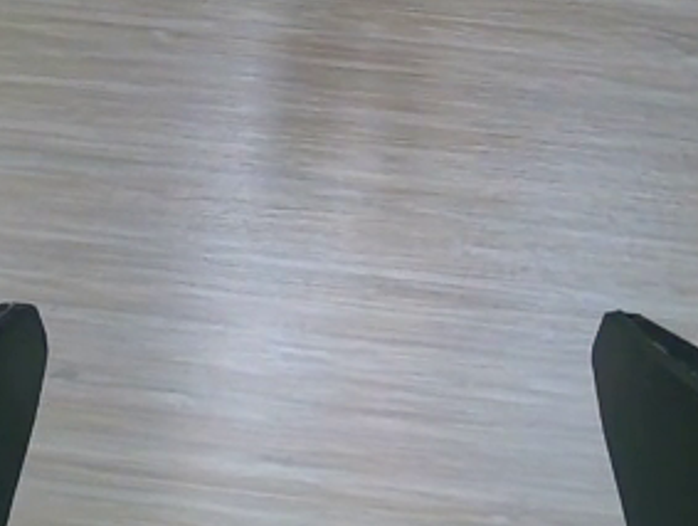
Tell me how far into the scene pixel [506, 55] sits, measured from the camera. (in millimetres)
318 mm

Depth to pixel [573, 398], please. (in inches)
13.6 in

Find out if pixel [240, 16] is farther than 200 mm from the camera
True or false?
true

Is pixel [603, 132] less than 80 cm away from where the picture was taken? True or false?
true

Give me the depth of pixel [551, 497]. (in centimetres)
35.6 cm

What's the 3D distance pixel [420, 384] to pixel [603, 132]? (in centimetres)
10.8 cm

